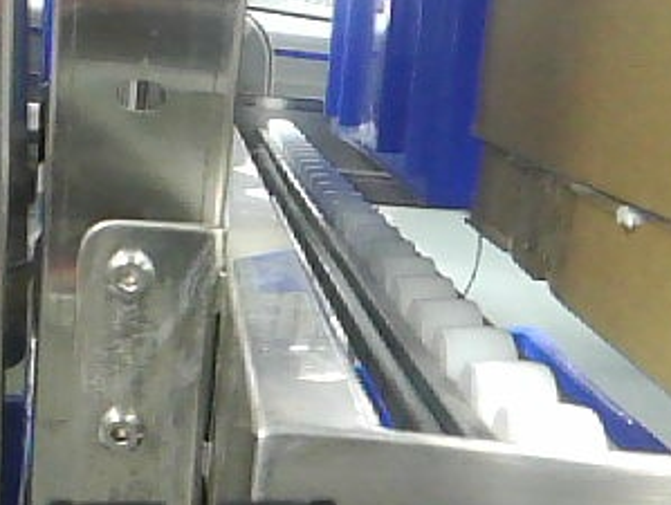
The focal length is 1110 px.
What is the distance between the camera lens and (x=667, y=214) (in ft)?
1.191

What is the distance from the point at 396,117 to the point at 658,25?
43.2 centimetres

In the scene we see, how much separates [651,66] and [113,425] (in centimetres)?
20.6

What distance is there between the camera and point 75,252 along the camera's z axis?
293 millimetres

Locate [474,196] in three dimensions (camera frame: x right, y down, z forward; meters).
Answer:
(0.079, -0.033, 0.664)

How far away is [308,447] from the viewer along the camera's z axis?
0.188m

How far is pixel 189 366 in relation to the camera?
1.010ft

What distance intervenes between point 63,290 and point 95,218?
0.022m

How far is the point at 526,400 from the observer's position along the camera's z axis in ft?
0.898

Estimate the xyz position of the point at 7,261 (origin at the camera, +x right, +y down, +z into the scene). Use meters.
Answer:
(-0.087, 0.002, 0.287)

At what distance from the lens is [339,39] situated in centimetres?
111.7

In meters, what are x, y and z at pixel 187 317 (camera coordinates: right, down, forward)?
(-0.041, 0.018, 0.303)

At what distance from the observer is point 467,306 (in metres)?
0.338

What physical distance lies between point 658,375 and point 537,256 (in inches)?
5.51

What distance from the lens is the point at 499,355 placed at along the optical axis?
30.4 cm

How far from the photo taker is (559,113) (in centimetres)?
47.6

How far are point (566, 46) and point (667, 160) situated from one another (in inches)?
4.80

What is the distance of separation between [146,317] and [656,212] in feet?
0.554
